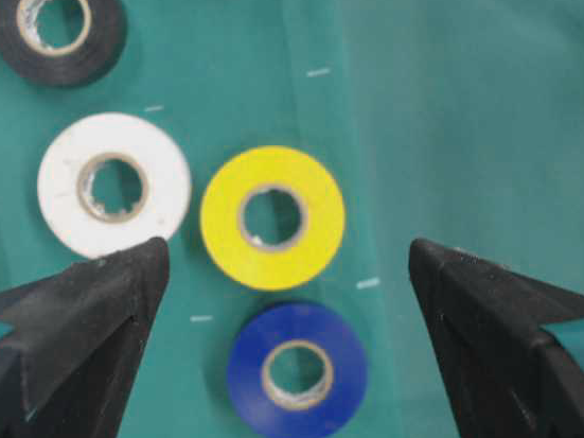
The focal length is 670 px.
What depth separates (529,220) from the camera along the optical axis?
1.273 ft

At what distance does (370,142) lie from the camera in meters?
0.38

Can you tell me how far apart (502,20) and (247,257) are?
0.20 m

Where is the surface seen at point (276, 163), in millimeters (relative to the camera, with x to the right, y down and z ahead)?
(-8, -29, 352)

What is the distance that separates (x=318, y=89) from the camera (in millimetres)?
373

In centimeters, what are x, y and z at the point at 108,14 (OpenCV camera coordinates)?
(-9.4, -10.5, 34.6)

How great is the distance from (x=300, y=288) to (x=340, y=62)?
0.418 feet

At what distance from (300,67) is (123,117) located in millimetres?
100

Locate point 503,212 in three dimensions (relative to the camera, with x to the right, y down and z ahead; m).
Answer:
(0.121, -0.004, 0.387)

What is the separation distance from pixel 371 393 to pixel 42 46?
0.26 metres

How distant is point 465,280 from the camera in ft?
0.40

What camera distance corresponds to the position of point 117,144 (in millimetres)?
349

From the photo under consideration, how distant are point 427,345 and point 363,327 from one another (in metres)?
0.04

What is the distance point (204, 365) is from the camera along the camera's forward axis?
1.225 ft

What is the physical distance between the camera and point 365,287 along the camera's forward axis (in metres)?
0.38

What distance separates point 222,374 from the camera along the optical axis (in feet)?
1.23

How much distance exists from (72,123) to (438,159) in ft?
0.67

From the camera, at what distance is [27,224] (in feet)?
1.20
